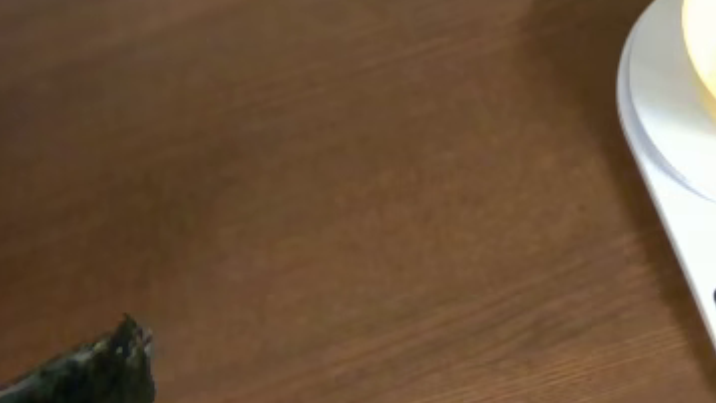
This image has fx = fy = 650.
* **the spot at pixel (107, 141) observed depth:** 0.45m
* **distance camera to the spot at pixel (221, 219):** 0.40m
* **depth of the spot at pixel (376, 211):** 0.37m
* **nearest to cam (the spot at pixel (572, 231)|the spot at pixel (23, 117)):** the spot at pixel (572, 231)
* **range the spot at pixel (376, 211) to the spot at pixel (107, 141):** 0.19m
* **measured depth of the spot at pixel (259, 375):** 0.37m
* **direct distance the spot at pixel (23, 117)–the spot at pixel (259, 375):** 0.25m
